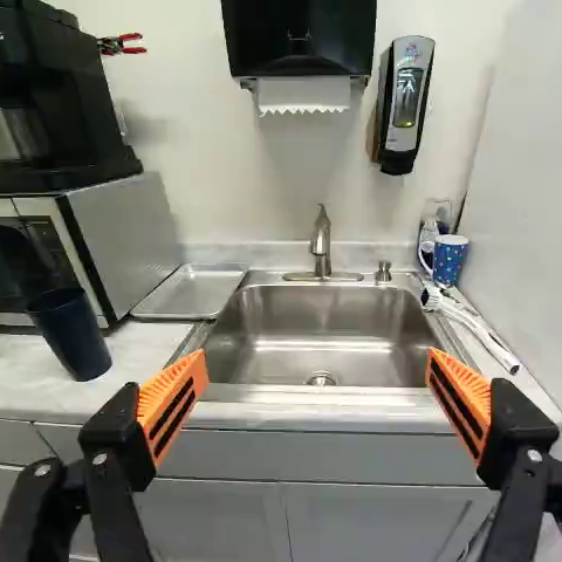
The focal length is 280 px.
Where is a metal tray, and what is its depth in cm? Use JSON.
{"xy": [192, 293], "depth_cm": 81.6}
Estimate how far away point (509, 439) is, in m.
0.108
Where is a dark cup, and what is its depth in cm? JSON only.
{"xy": [69, 338], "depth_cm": 47.7}
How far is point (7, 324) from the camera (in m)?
0.626
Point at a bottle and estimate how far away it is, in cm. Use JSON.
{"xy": [437, 218], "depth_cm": 85.2}
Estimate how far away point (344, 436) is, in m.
0.478
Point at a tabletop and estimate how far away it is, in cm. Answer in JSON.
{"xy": [144, 350], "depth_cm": 59.9}
